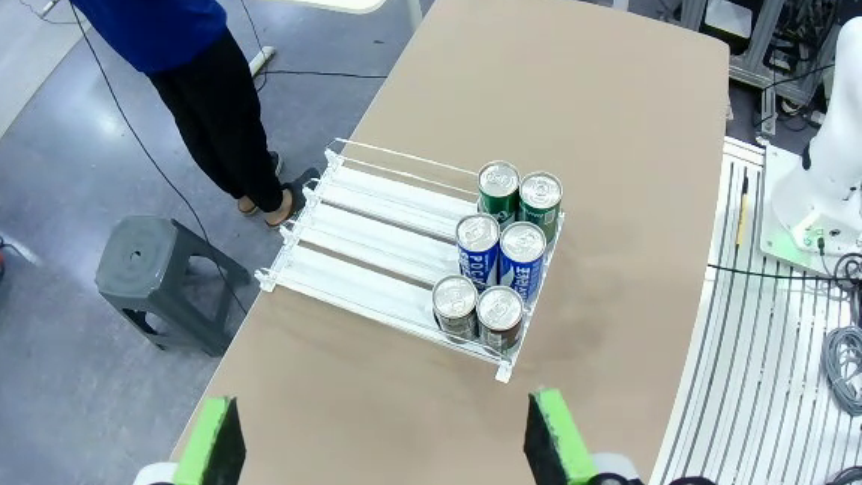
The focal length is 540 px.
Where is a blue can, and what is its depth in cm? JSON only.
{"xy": [478, 231], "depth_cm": 60.3}
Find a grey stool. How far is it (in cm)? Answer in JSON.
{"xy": [145, 261], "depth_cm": 141.3}
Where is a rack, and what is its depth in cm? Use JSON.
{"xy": [368, 247], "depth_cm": 77.6}
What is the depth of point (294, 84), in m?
2.240
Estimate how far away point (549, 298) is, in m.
0.693
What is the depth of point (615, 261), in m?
0.699
